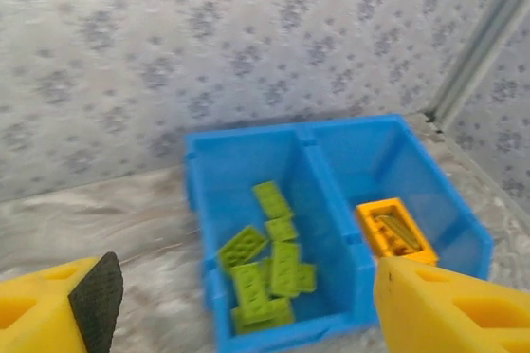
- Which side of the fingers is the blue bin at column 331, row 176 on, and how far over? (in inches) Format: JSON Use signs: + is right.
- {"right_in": 4.0}
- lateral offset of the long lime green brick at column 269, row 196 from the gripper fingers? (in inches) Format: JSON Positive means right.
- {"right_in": 1.4}
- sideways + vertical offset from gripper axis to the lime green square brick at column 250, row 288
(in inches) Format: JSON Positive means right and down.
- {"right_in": 0.3, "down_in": 10.1}
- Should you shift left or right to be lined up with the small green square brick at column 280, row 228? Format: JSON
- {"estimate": "right"}
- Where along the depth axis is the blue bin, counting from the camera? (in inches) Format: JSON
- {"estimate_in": 17.1}
